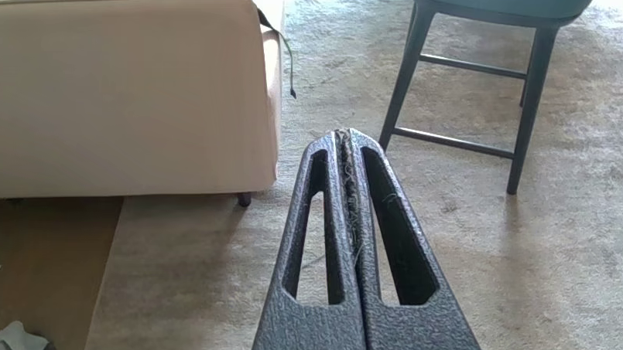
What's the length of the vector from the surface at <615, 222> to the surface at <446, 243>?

Around 45 cm

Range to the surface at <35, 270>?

Around 123 cm

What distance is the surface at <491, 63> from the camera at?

Around 169 cm

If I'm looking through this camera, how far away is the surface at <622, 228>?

Around 128 cm

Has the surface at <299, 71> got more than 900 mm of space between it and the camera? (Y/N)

Y

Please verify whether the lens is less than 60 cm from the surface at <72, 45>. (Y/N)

N

